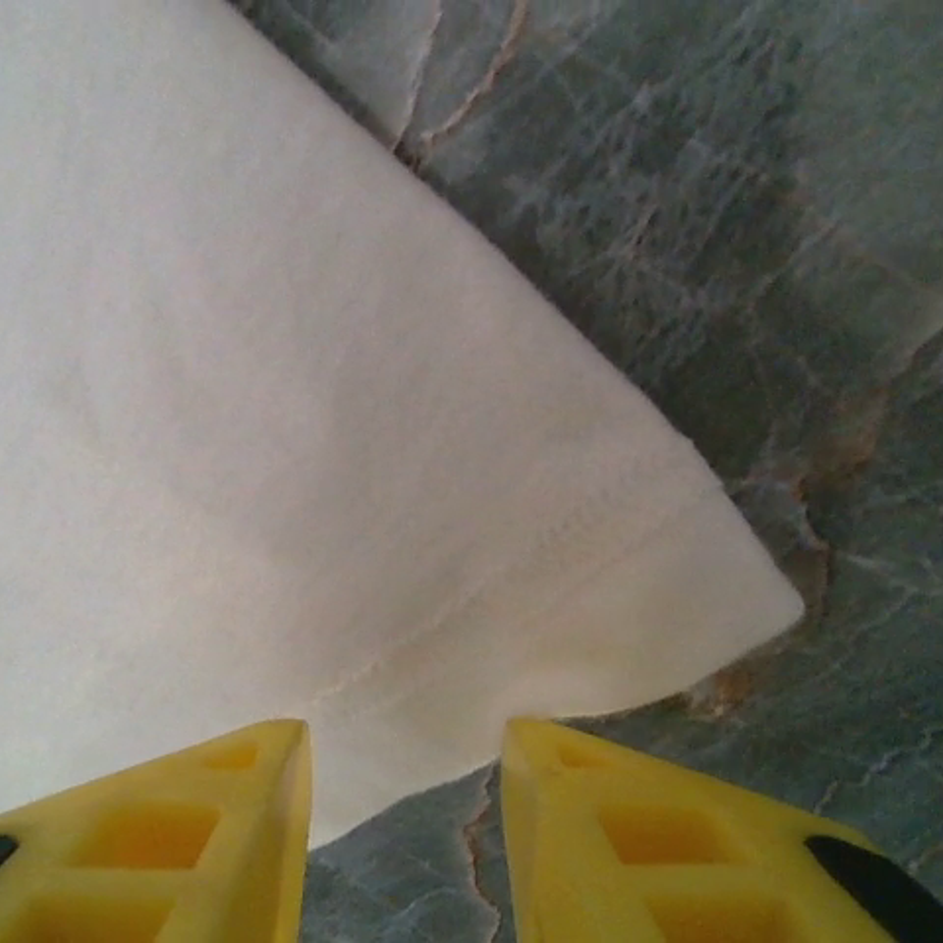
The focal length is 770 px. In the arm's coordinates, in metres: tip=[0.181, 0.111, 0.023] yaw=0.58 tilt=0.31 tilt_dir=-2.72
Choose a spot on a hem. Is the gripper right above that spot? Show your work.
Hem: at (535, 639)
Where the gripper would land: (433, 693)
Gap right in the image ~ 0.013 m
Gap up in the image ~ 0.011 m
Image right, in the arm's axes = (cos(yaw), sin(yaw)) = (cos(0.58), sin(0.58)) = (0.836, 0.548)
Image up, in the arm's axes = (-sin(yaw), cos(yaw)) = (-0.548, 0.836)
Move = gap right * image right + gap up * image up = 0.013 * (0.836, 0.548) + 0.011 * (-0.548, 0.836) = (0.005, 0.016) m
Target = tip + move = (0.181, 0.111) + (0.005, 0.016) = (0.186, 0.127) m
Distance to move = sqrt(0.005**2 + 0.016**2) = 0.017 m
Lined up (within 0.02 m)? 0.017 < 0.02, so yes
